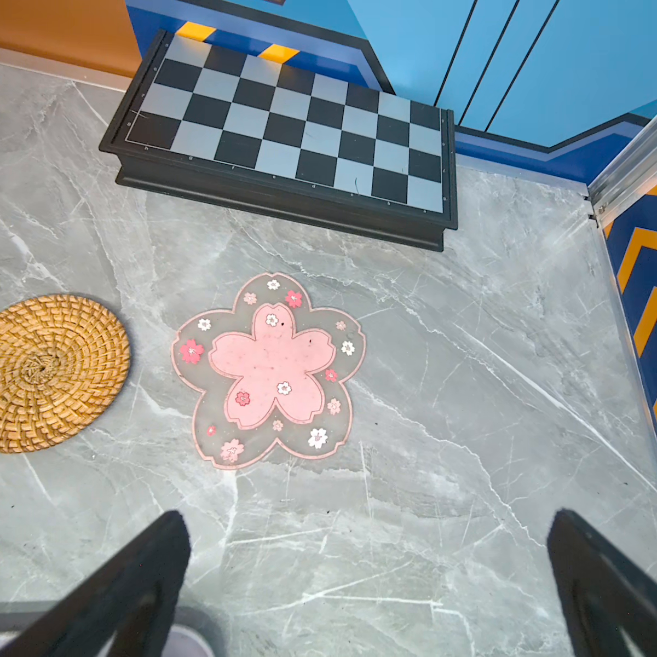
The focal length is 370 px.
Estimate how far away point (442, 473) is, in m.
0.298
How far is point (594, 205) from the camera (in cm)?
50.6
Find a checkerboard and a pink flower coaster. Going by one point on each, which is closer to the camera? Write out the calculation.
Checkerboard: at (232, 108), depth ≈ 35.1 cm
Pink flower coaster: at (276, 354), depth ≈ 30.5 cm
Compare the depths: 30.5 < 35.1
Closer: pink flower coaster
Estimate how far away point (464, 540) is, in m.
0.283
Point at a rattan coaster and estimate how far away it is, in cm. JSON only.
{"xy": [38, 373], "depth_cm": 25.9}
